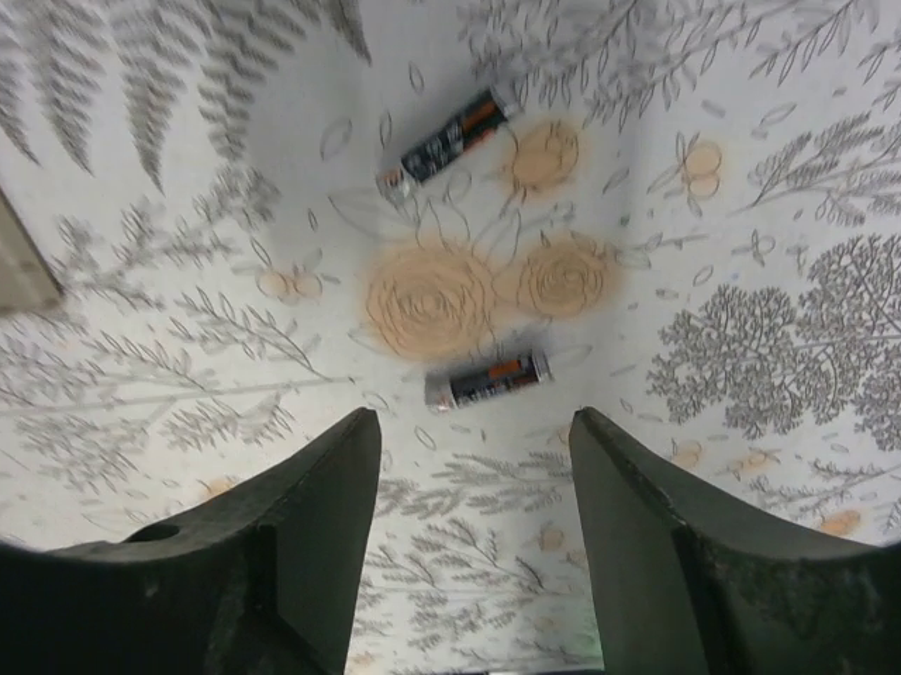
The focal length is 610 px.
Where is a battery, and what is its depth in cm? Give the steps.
Location: (494, 106)
Edge pixels: (383, 196), (511, 93)
Span in the image = √((511 - 383)² + (196 - 93)²) = 164 px
Real span ≈ 4.4 cm
Distance from the camera = focal length × real span / span in the image = 610 × 4.4 / 164 = 16.4 cm
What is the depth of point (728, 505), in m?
0.084
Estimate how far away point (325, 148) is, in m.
0.161
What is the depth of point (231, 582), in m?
0.063
